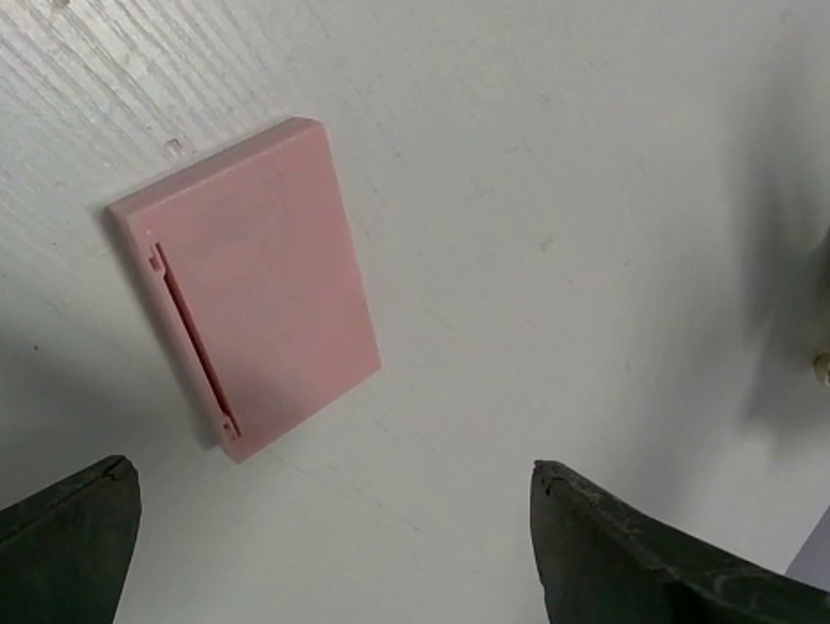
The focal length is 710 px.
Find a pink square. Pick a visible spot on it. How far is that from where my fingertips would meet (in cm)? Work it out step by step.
Where the fingertips would meet: pixel (331, 474), depth ≈ 14.9 cm
Pink square: pixel (239, 245), depth ≈ 16.2 cm
Ahead = object depth - fingertip depth = 16.2 - 14.9 = 1.3 cm
Right of the fingertips ≈ -2.1 cm
Down from the fingertips ≈ -5.1 cm
Straight-line distance = sqrt(ahead^2 + right^2 + down^2) = sqrt(1.3^2 + (-2.1)^2 + (-5.1)^2) = 5.7 cm
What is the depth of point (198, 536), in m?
0.20
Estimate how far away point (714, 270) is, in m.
0.34
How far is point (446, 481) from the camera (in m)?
0.27
